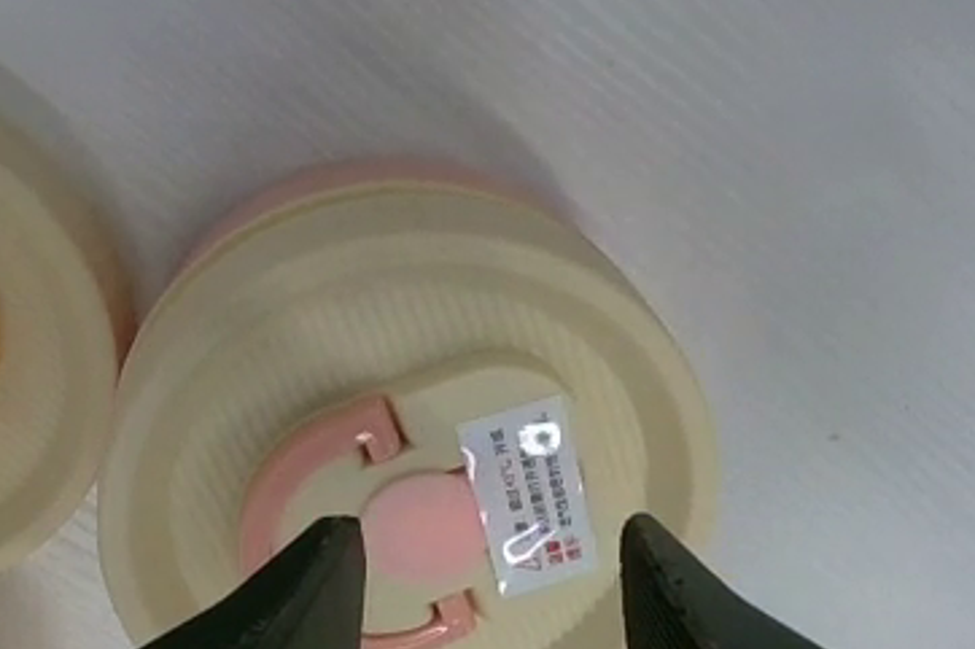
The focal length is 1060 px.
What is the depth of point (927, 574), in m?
0.300
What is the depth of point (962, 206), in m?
0.258
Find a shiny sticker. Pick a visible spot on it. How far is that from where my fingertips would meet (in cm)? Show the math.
Where the fingertips would meet: at (483, 538), depth ≈ 14.9 cm
Shiny sticker: at (531, 491), depth ≈ 19.5 cm
Ahead = object depth − fingertip depth = 19.5 − 14.9 = 4.6 cm
Right of the fingertips ≈ 0.9 cm
Down from the fingertips ≈ -0.3 cm
Straight-line distance = √(ahead² + right² + down²) = √(4.6² + 0.9² + (-0.3)²) = 4.7 cm
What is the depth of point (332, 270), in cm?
17.3
